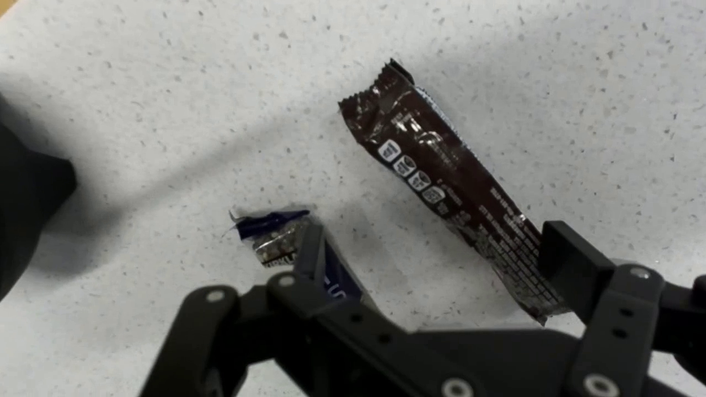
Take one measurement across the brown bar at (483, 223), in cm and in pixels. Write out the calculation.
Actual size ≈ 12.8 cm
Edge pixels: (367, 89), (562, 313)
Size in the image = √((562 − 367)² + (313 − 89)²) = 297 px
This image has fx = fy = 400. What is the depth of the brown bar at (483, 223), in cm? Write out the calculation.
Depth = focal length × actual size / size in the image = 400 × 12.8 / 297 = 17.2 cm
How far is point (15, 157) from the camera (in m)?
0.178
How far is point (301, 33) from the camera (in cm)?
17.1
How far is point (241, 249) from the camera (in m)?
0.222
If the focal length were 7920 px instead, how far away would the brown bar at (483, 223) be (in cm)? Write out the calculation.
Depth = focal length × actual size / size in the image = 7920 × 12.8 / 297 = 341.3 cm
